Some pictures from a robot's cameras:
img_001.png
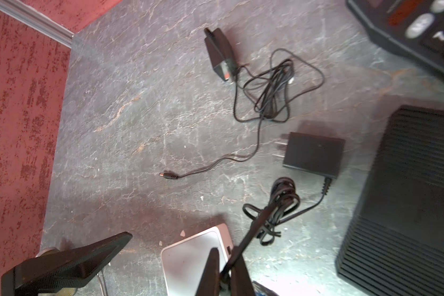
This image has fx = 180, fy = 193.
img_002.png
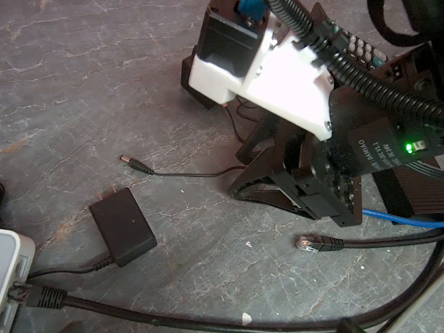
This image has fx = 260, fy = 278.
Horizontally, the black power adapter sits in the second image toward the left.
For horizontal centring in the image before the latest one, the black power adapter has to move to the left.
